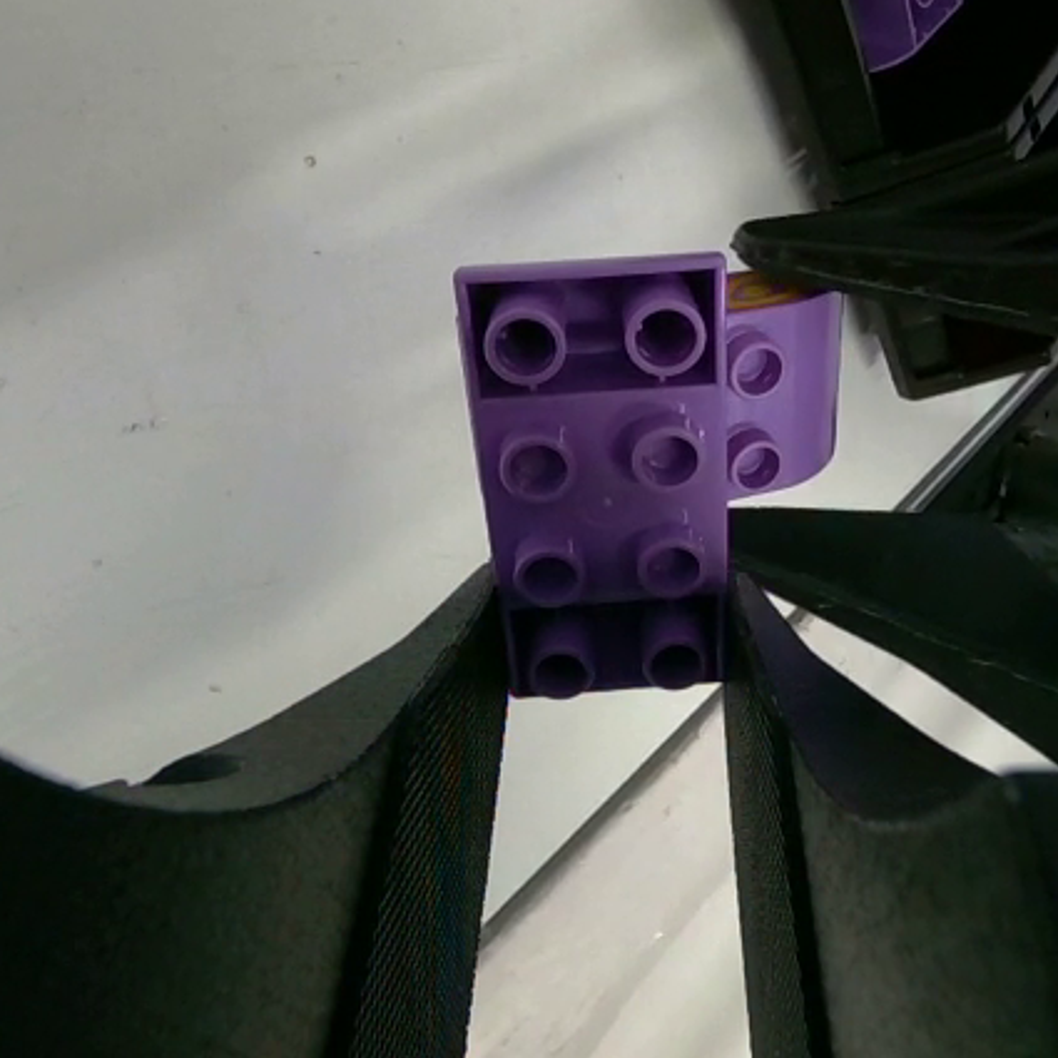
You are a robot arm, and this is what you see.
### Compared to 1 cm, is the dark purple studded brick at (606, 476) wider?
yes

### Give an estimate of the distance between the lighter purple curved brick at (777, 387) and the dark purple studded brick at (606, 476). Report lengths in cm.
roughly 3.5 cm

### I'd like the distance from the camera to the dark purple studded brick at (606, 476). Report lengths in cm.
Somewhere near 12.1 cm.

